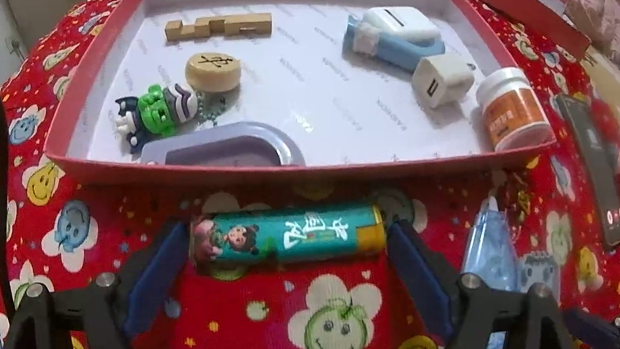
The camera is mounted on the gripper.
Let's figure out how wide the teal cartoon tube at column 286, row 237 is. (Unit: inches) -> roughly 0.9in
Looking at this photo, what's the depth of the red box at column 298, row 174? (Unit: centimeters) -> roughly 10.3cm
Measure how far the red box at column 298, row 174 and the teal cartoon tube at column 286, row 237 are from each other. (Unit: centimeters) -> roughly 2.6cm
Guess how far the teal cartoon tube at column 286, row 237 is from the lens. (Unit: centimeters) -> roughly 10.6cm
